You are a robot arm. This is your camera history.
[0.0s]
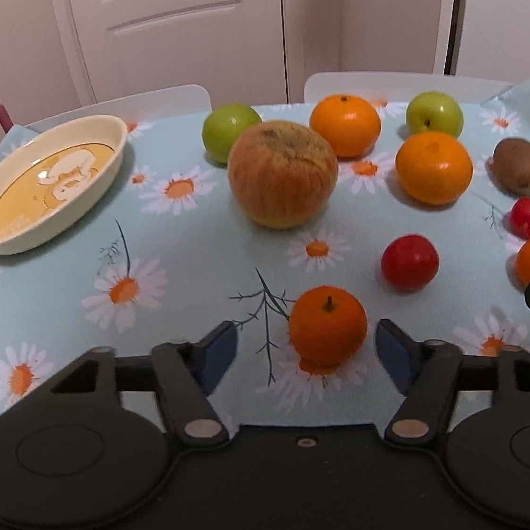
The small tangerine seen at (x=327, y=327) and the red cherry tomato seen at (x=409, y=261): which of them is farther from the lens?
the red cherry tomato
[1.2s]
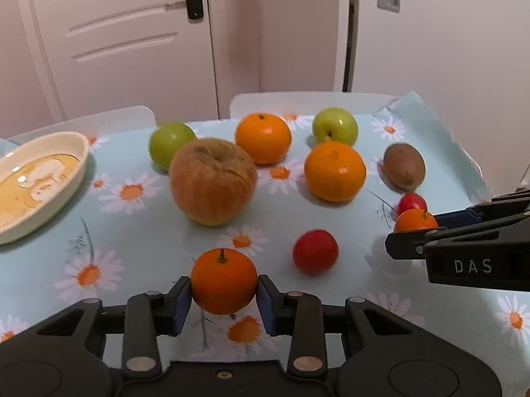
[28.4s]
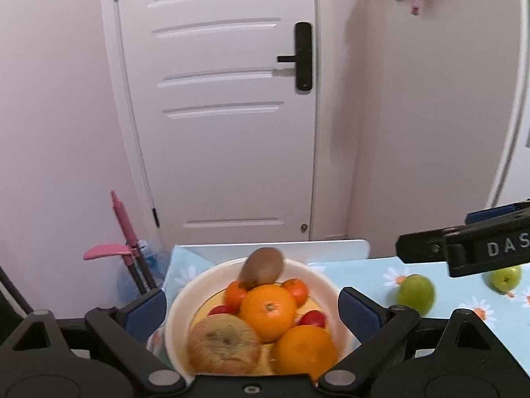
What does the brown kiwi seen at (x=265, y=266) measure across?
~0.055 metres
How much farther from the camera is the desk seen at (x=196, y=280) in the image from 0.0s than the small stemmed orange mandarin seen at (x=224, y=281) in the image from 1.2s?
0.072 metres
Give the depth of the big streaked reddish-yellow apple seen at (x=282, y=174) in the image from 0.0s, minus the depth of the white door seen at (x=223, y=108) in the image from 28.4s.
-0.929 metres
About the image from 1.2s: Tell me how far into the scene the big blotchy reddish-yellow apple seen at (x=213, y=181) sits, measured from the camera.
~0.196 metres
